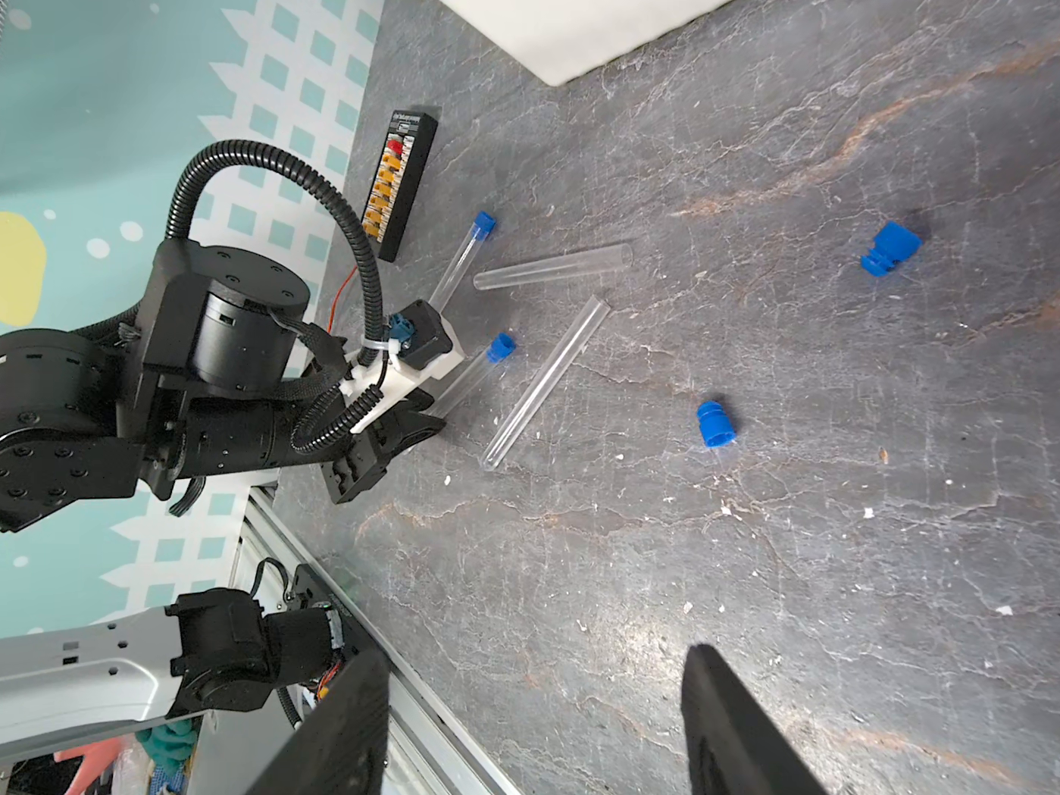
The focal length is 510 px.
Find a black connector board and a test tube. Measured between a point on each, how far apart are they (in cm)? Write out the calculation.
Black connector board: pixel (411, 127), depth ≈ 52.4 cm
Test tube: pixel (597, 308), depth ≈ 35.0 cm
Offset across the image ≈ 26.4 cm
Depth offset = 52.4 − 35.0 = 17.4 cm
Distance = √(offset across the image² + depth offset²) = √(26.4² + 17.4²) = 31.6 cm
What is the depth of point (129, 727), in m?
0.39
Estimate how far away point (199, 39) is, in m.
0.60
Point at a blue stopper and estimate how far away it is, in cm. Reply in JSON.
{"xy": [895, 244], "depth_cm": 22.7}
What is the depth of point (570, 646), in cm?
32.9
